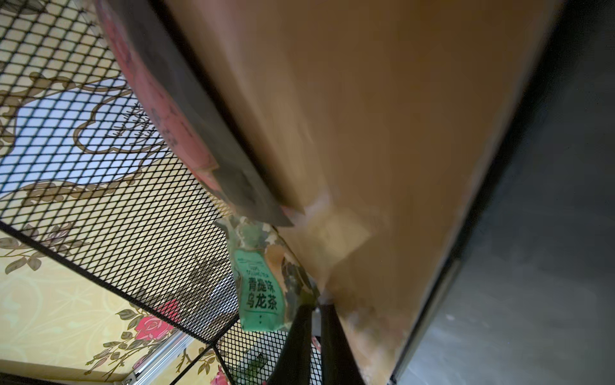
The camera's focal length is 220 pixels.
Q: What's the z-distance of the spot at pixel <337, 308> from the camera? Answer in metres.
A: Somewhere near 0.098 m.
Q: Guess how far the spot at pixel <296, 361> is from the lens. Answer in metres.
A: It's roughly 0.069 m from the lens.
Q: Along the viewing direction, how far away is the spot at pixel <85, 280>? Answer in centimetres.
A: 38.1 cm or so.
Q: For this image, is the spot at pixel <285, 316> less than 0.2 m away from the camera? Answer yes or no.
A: yes
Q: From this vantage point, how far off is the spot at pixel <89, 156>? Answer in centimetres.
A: Depth: 30.4 cm.
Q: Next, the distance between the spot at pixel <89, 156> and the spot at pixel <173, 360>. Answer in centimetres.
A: They're about 57.0 cm apart.
